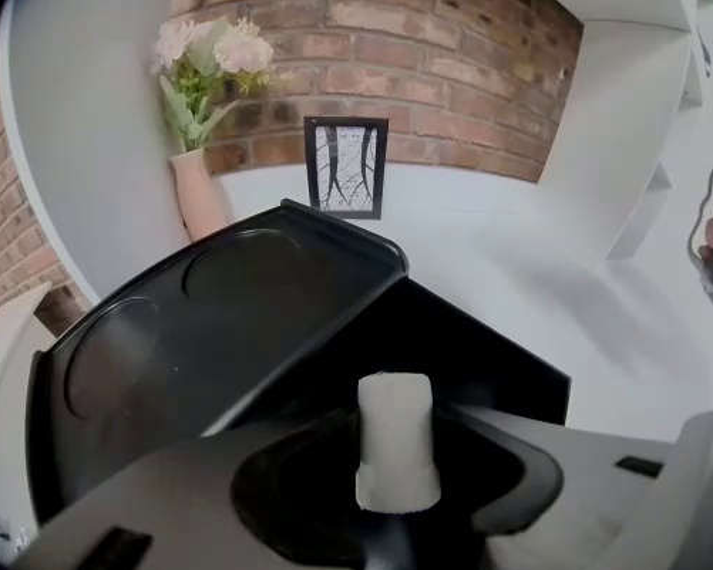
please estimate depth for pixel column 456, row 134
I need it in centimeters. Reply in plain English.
Pixel column 456, row 134 has a depth from the camera of 36.8 centimeters.
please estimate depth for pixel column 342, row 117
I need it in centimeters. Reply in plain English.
Pixel column 342, row 117 has a depth from the camera of 25.0 centimeters.
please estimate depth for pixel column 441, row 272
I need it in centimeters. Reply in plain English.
Pixel column 441, row 272 has a depth from the camera of 26.8 centimeters.
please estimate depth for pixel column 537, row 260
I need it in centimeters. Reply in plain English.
Pixel column 537, row 260 has a depth from the camera of 27.9 centimeters.
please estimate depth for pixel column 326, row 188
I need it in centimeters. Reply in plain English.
Pixel column 326, row 188 has a depth from the camera of 31.6 centimeters.
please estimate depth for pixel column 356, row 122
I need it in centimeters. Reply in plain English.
Pixel column 356, row 122 has a depth from the camera of 25.5 centimeters.
